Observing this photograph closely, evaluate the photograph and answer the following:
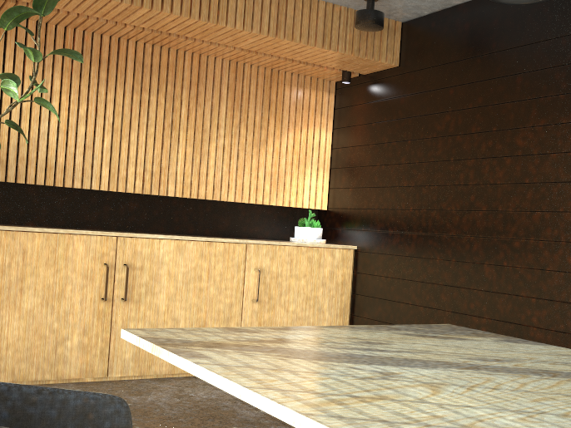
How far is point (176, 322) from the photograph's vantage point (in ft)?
21.9

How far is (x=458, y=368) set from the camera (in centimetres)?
261

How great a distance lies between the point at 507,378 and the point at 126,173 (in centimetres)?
524

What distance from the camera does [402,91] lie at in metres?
7.10

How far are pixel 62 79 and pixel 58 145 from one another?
59 cm

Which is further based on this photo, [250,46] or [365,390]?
[250,46]

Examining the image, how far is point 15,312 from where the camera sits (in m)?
6.02

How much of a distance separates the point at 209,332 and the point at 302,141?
16.4ft

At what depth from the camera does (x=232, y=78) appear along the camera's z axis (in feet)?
24.8

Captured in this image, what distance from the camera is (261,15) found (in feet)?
21.2

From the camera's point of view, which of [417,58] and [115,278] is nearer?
[115,278]

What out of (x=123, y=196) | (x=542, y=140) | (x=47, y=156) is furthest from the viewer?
(x=123, y=196)

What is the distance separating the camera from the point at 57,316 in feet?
20.2

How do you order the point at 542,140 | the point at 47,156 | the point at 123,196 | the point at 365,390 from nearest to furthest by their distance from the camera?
the point at 365,390 → the point at 542,140 → the point at 47,156 → the point at 123,196

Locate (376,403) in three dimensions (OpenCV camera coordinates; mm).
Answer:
(248, 518, 1991)

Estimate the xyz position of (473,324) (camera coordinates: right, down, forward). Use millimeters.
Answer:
(1559, 921, 6027)

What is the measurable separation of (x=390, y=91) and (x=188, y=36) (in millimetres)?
2019

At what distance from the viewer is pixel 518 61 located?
5793 mm

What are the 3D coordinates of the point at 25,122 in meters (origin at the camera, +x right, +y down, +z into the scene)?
(-2.25, -0.79, 6.62)

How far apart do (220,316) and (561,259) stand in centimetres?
313

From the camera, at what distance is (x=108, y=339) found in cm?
638

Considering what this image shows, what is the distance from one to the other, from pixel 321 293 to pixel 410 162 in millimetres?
1606

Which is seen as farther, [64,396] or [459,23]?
[459,23]
